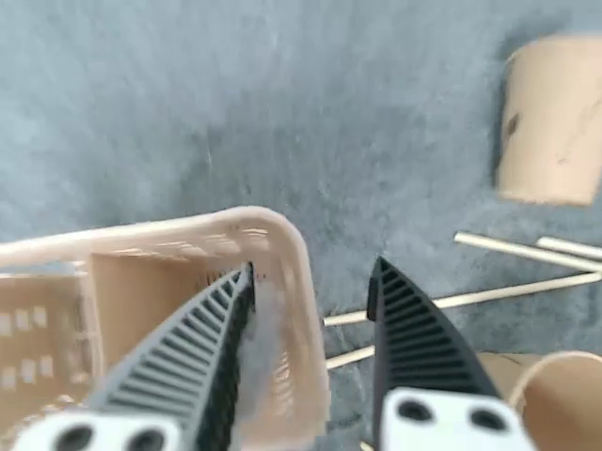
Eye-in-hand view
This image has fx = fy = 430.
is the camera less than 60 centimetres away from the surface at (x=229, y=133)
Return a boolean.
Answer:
True
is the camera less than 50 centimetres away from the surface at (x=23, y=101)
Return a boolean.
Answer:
True
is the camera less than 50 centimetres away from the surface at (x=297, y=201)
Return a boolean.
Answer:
True
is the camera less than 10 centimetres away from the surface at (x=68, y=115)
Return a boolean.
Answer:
False
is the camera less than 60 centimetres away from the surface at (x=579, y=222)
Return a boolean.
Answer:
True
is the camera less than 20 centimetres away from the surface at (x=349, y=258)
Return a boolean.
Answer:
False
